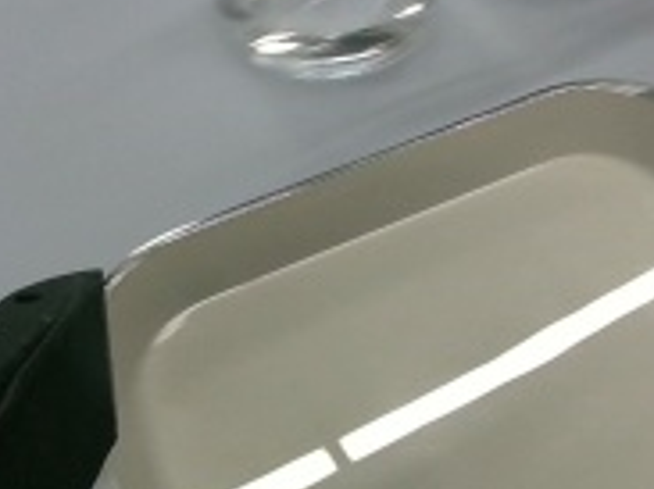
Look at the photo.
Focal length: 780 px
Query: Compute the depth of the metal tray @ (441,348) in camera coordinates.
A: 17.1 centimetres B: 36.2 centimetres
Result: A
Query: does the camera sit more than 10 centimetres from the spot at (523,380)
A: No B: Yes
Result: B
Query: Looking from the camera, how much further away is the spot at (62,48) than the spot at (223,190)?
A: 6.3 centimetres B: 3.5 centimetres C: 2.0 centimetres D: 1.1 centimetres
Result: B
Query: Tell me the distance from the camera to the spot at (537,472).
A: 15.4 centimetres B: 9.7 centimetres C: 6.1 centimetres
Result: A
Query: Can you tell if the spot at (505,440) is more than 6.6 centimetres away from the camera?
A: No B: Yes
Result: B
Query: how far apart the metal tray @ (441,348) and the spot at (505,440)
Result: 2.4 centimetres
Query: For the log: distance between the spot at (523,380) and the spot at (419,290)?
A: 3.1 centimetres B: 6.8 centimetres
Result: A
